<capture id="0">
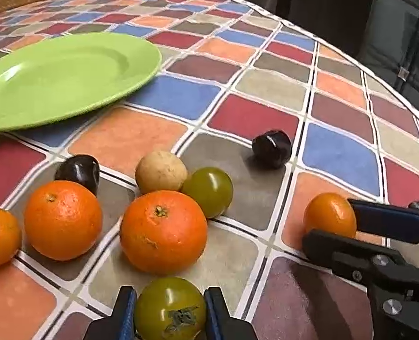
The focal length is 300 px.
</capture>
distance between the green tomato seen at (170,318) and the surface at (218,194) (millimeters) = 71
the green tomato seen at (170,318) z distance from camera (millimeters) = 96
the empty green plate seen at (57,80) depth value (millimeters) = 265
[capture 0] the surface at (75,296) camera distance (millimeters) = 119
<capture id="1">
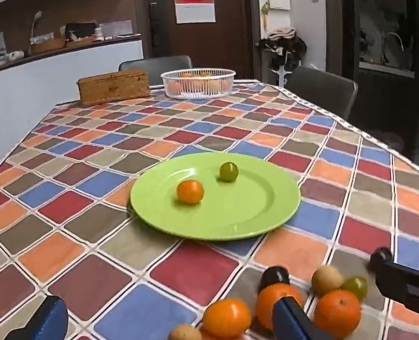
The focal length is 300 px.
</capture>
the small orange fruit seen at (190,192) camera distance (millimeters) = 363
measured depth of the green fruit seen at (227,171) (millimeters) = 421
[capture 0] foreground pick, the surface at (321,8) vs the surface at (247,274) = surface at (247,274)
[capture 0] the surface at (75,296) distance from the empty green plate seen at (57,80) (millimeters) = 229
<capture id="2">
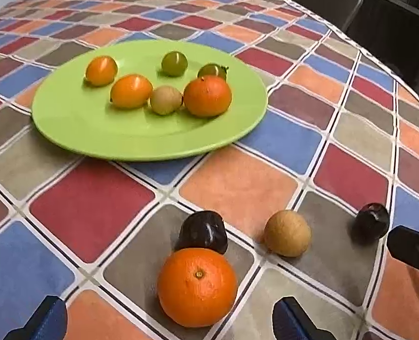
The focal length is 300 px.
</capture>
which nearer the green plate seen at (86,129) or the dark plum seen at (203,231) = dark plum
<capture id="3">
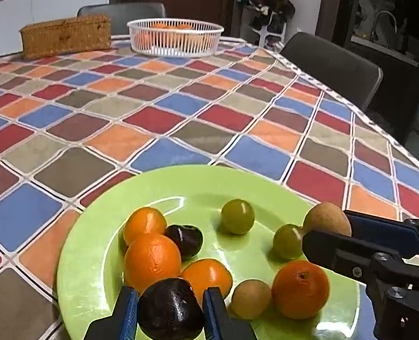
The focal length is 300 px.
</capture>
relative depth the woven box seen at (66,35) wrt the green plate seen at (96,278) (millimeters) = 510
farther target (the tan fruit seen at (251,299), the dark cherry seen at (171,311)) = tan fruit
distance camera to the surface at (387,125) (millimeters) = 2066
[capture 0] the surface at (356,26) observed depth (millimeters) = 1244
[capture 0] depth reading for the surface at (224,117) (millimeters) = 241
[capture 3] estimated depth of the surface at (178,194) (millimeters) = 256
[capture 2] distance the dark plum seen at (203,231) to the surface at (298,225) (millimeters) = 55
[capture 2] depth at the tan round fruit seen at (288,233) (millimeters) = 162
